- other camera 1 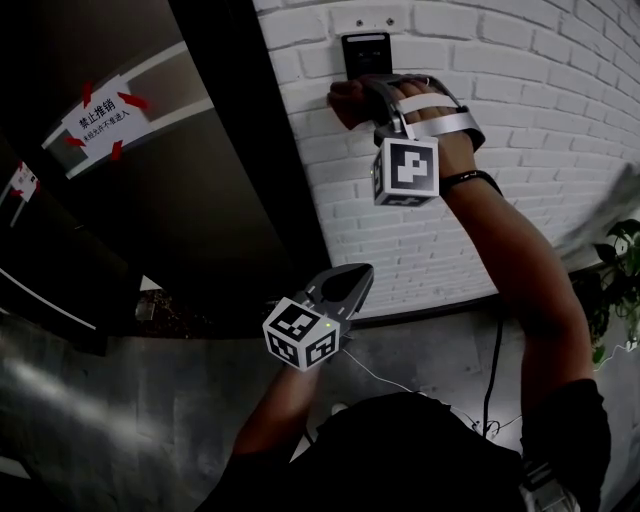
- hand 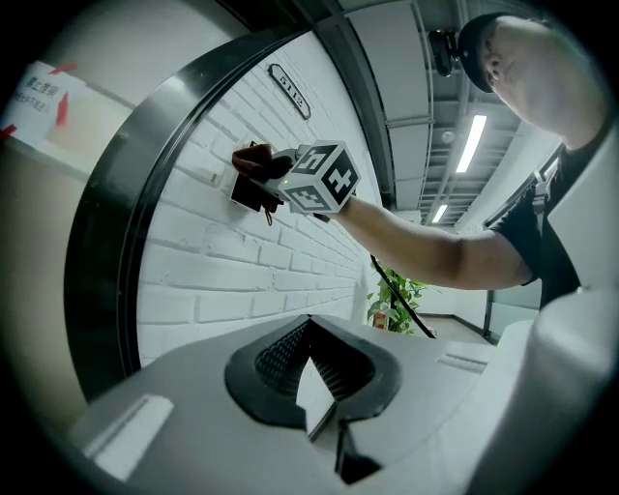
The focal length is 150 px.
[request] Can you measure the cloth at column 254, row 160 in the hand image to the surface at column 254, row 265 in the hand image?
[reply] 9 inches.
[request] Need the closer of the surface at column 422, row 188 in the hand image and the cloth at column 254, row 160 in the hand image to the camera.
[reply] The cloth at column 254, row 160 in the hand image.
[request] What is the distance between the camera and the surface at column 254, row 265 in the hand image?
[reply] 13 inches.
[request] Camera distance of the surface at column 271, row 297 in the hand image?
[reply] 15 inches.
